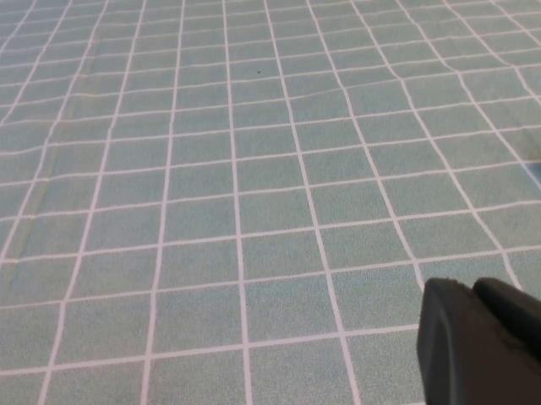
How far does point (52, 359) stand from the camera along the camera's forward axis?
25.1cm

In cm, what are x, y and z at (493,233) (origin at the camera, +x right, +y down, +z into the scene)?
(12.7, 1.3, 29.0)

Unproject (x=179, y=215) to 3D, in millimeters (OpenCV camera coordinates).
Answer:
(-56, 4, 324)

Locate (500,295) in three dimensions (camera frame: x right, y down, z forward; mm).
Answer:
(45, 17, 101)

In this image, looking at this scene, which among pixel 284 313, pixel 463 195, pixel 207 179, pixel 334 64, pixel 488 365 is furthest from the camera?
pixel 334 64

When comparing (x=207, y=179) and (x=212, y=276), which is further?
(x=207, y=179)

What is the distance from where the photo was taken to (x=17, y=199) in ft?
1.141

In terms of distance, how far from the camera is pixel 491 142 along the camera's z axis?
0.355m

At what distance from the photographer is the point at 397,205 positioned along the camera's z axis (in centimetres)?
31.5

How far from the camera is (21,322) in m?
0.270

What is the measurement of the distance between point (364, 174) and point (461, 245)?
0.270 feet

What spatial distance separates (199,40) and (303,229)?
300mm

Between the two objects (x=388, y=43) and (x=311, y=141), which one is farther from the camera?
(x=388, y=43)

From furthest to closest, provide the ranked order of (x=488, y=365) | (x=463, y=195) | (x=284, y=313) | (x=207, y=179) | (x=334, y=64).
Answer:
1. (x=334, y=64)
2. (x=207, y=179)
3. (x=463, y=195)
4. (x=284, y=313)
5. (x=488, y=365)

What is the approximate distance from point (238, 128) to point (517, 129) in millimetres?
201

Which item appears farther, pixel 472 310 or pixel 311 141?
pixel 311 141

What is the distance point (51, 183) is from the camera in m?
0.359

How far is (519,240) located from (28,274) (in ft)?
0.910

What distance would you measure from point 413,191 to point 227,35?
295mm

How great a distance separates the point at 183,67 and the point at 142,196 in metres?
0.186

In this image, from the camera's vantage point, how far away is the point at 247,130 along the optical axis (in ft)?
1.287

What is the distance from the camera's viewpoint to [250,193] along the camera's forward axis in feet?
1.099

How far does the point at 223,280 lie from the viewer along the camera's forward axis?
281 millimetres
